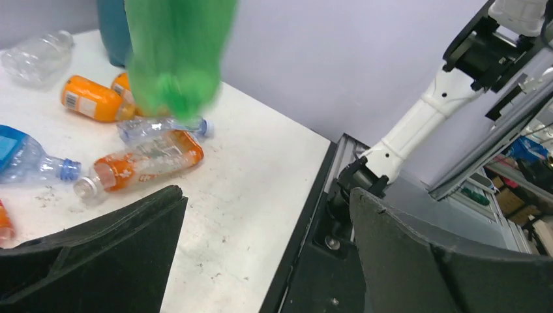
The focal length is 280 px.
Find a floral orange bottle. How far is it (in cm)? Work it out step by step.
Pixel: (162, 156)
Edges: (74, 185), (197, 142)
Apparent size = sqrt((197 - 74)**2 + (185 - 142)**2) = 130 px
Actual size ~ 20.8 cm
Distance from the camera = focal length * actual size / apparent size = 280 * 20.8 / 130 = 44.8 cm
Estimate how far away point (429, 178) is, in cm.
80.0
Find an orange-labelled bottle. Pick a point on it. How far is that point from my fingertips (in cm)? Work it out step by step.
Where the fingertips would meet: at (265, 192), depth ~ 14.9 cm
Orange-labelled bottle: at (89, 98), depth ~ 49.8 cm
Ahead = object depth - fingertip depth = 49.8 - 14.9 = 34.9 cm
Right of the fingertips ~ -32.6 cm
Down from the fingertips ~ -12.7 cm
Straight-line distance = sqrt(ahead**2 + right**2 + down**2) = sqrt(34.9**2 + (-32.6)**2 + (-12.7)**2) = 49.4 cm
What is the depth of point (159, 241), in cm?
11.7
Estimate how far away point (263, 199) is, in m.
0.547
